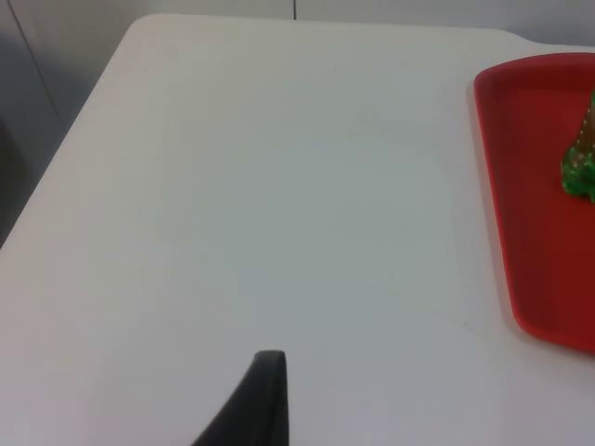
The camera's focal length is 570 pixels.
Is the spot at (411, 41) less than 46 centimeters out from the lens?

No

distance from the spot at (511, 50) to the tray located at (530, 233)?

29.6 centimeters

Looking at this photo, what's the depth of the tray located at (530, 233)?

50.9 centimeters

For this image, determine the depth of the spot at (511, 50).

69.8 centimeters

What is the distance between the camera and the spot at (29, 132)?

95.3 centimeters

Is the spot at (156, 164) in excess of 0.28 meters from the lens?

Yes

